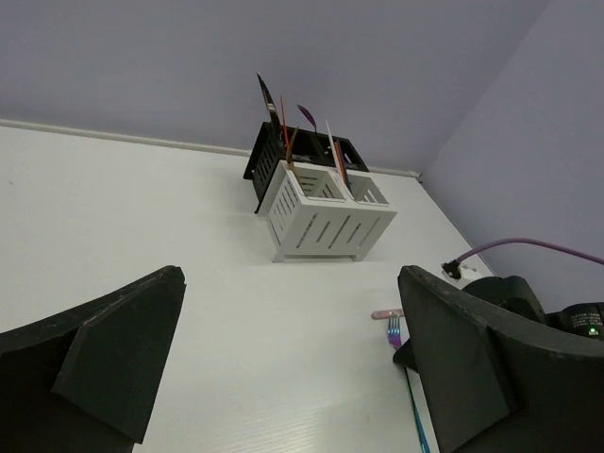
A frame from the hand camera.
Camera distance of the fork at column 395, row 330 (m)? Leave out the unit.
0.598
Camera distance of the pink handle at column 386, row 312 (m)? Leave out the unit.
0.625
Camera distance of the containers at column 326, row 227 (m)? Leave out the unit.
0.591
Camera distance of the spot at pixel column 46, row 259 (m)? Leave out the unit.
0.455
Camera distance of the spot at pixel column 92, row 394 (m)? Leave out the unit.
0.087
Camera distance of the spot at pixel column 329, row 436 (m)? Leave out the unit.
0.441
